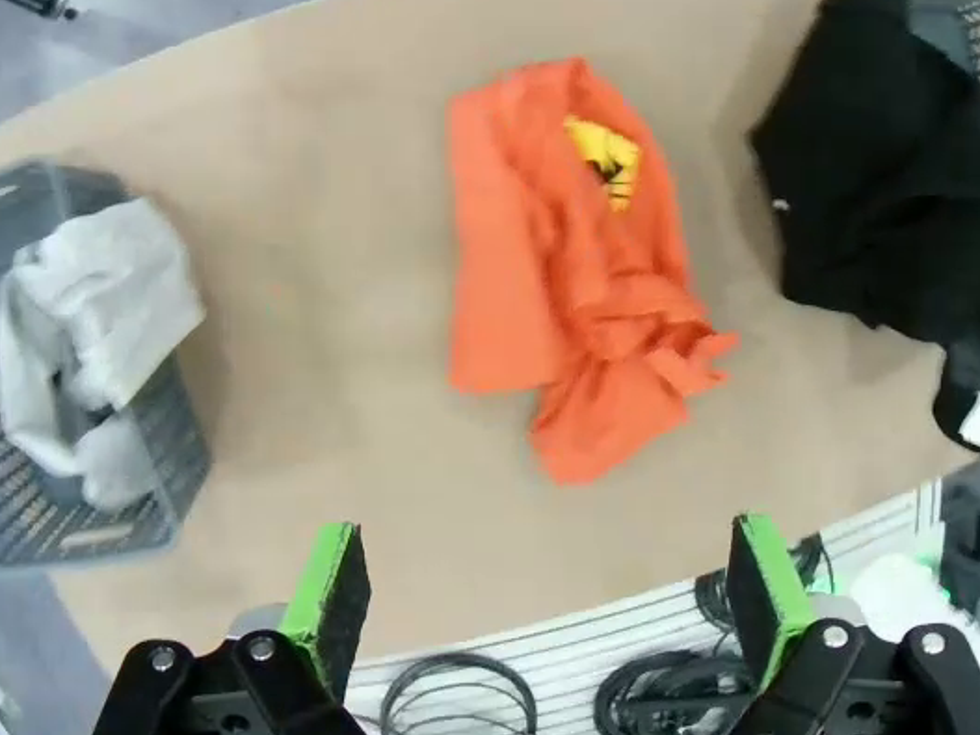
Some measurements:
Edge to edge, the orange-red garment @ <581, 268> spans 19.2 centimeters.
The overall length of the orange-red garment @ <581, 268> works out to 31.9 centimeters.
The depth at the large black garment @ <906, 201> is 45.0 centimeters.
Of the orange-red garment @ <581, 268> and the light grey garment @ <95, 334>, the one nearer the lens is the light grey garment.
